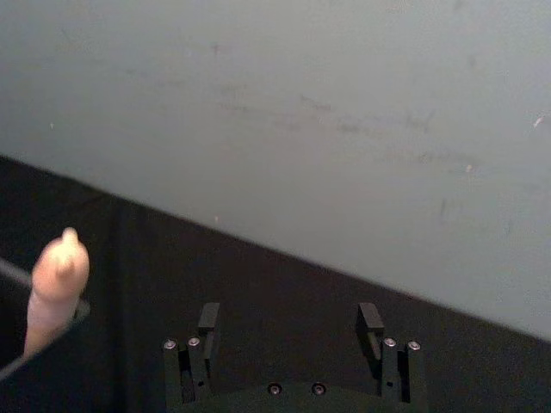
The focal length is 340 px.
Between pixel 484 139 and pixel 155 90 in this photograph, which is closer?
pixel 484 139

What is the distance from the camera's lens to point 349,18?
0.309m

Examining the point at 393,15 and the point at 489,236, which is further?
the point at 489,236

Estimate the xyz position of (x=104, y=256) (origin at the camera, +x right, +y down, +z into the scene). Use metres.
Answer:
(-0.183, 0.054, 0.365)

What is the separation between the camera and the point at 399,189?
13.83 inches

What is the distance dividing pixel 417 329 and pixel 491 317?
0.101 meters

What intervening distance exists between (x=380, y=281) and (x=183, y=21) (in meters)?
0.368

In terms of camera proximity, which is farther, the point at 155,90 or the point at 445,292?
the point at 155,90

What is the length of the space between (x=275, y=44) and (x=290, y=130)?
88mm

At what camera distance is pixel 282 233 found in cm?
41.9

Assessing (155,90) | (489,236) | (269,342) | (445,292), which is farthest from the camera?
(155,90)

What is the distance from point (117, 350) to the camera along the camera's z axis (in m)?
0.276

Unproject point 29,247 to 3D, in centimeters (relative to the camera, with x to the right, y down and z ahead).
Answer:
(-26.2, 4.4, 36.2)

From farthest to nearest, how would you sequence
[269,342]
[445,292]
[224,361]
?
[445,292] > [269,342] > [224,361]

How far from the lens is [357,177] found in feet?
1.187

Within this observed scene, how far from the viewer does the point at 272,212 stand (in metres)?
0.415

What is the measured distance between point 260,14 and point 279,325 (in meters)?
0.305

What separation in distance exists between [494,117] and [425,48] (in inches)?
3.41

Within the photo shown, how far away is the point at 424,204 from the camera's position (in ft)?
1.139

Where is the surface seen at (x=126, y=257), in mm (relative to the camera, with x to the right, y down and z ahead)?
(-160, 56, 368)

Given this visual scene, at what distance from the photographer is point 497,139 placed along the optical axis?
304mm

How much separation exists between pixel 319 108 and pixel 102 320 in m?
0.289

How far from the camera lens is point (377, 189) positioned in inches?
14.13
